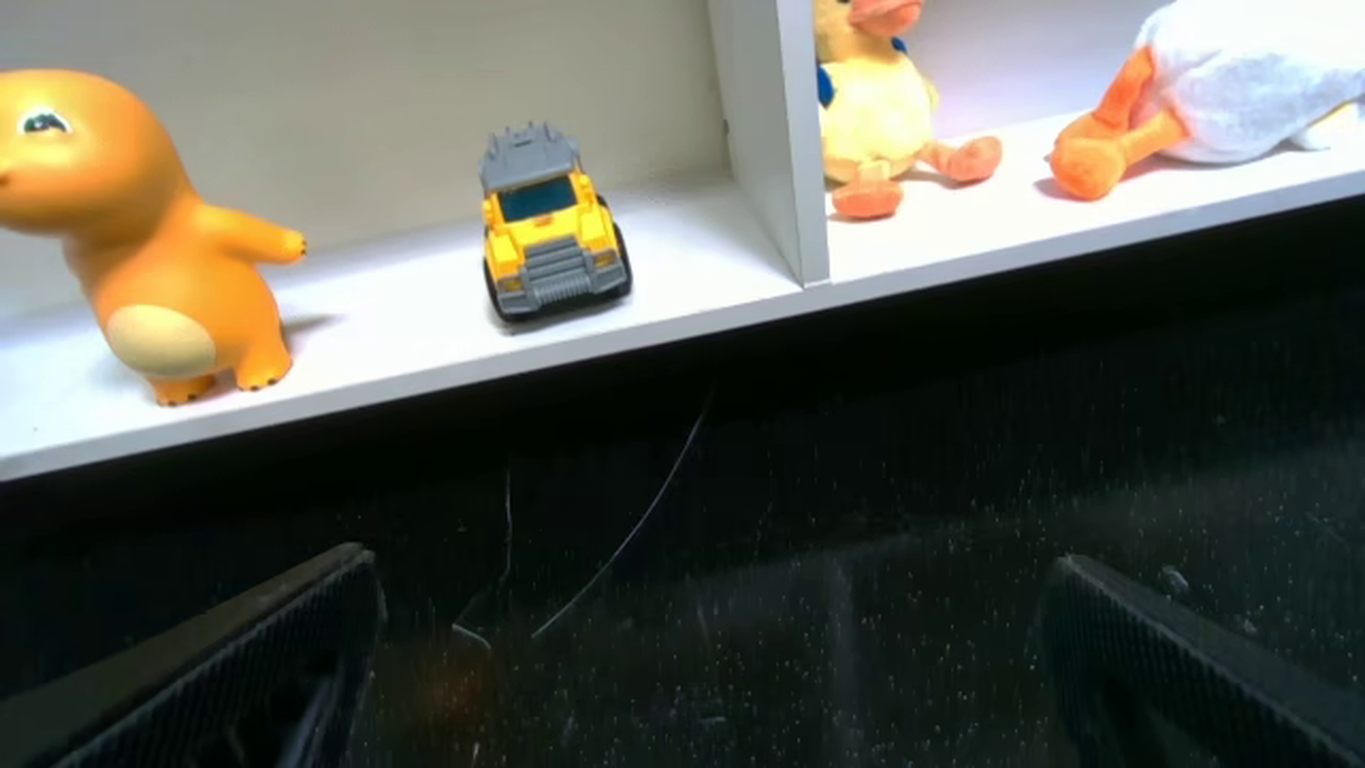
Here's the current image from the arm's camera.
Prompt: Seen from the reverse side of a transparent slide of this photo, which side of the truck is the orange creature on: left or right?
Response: right

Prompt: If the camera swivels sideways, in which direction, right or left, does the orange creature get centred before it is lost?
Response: left

